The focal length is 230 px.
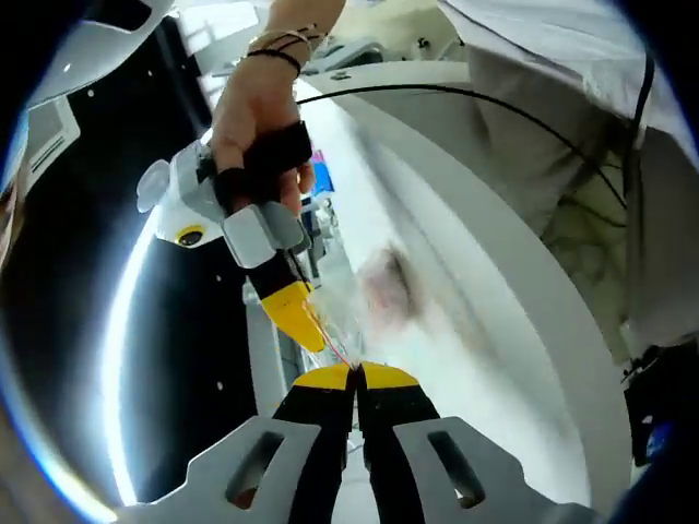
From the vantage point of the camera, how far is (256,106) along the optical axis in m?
0.10

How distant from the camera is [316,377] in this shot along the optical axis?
93mm

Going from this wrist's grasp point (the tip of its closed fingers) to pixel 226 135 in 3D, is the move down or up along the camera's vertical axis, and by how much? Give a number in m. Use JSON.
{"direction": "up", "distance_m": 0.120}

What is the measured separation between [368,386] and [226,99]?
0.16 metres

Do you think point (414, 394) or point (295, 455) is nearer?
point (295, 455)

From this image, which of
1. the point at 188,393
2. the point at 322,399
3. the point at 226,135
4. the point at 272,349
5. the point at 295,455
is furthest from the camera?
the point at 272,349

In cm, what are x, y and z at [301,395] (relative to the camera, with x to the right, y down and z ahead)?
(-2.0, 5.0, 7.6)

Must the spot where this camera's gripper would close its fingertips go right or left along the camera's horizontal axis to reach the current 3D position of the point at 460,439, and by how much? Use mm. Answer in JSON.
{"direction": "right", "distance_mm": 34}

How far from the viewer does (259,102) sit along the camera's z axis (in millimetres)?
104

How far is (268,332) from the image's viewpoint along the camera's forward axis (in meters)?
3.42

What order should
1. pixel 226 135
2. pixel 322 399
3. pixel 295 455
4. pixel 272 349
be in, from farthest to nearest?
pixel 272 349
pixel 226 135
pixel 322 399
pixel 295 455

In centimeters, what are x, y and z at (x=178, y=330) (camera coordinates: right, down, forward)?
(-241.4, 92.0, 240.2)

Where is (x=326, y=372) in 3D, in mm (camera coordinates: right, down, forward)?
(-13, 50, 97)

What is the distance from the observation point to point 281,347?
266.7 cm

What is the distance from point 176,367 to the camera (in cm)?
212.2

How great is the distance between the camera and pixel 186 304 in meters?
2.71

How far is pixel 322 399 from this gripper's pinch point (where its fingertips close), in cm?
5.0

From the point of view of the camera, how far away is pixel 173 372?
2.04 meters

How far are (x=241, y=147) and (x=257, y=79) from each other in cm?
4.6

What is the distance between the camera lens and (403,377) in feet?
0.31

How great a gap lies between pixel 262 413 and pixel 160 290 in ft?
7.55

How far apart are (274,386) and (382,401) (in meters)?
3.58

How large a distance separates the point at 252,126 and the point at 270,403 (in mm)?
3650

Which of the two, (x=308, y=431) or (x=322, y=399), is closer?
(x=308, y=431)

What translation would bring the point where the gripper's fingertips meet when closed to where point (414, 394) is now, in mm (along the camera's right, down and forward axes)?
(27, 2, -44)
